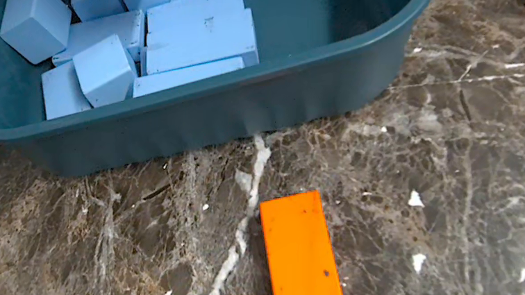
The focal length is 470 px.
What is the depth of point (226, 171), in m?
0.25
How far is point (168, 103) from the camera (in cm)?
20.0
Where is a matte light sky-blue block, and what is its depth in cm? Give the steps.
Pixel: (35, 22)
Opposite edges: (11, 46), (60, 0)
Apparent size = √((60 − 11)² + (46 − 0)²) = 67 px
Real size ≈ 4.1 cm
Depth = focal length × real size / apparent size = 470 × 4.1 / 67 = 28.8 cm
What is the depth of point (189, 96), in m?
0.20
